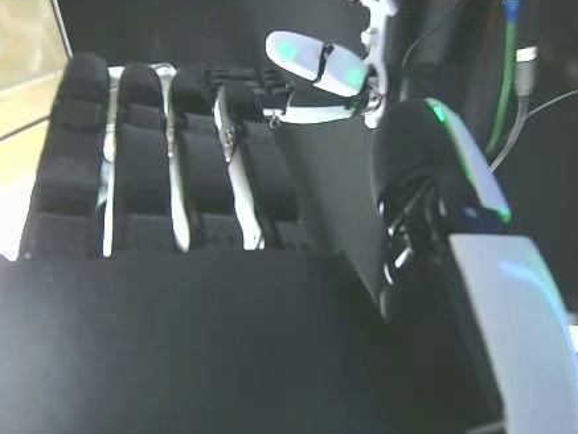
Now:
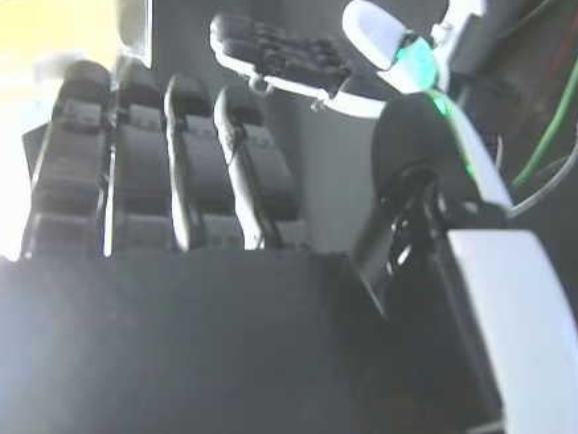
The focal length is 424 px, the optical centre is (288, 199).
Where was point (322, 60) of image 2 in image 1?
[269, 84]
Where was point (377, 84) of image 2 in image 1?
[319, 93]
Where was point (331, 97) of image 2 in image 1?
[283, 113]
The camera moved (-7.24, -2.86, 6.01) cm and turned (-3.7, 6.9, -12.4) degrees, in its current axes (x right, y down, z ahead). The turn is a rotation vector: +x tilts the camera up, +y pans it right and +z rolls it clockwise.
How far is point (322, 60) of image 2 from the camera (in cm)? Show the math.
Same point in image 1: (269, 84)
Lens distortion: small
With the camera's turn undone = (269, 84) rotated by (3.7, -6.9, 12.4) degrees = (246, 46)
Parallax in x = 246 - 322 = -76 px
Pixels from centre = 246 - 288 = -42 px
Depth = (focal length * move right - pixels from centre * move ahead) / parallax = (424 * (-7.24) - (-42) * 6.01) / (-76) = (-3069.76 - (-252.42)) / (-76) = -2817.34 / (-76) = 37.1 cm
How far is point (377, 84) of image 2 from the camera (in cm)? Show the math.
Same point in image 1: (319, 93)
Lens distortion: small
With the camera's turn undone = (319, 93) rotated by (3.7, -6.9, 12.4) degrees = (294, 68)
Parallax in x = 294 - 377 = -83 px
Pixels from centre = 294 - 288 = 6 px
Depth = (focal length * move right - pixels from centre * move ahead) / parallax = (424 * (-7.24) - 6 * 6.01) / (-83) = (-3069.76 - 36.06) / (-83) = -3105.82 / (-83) = 37.4 cm
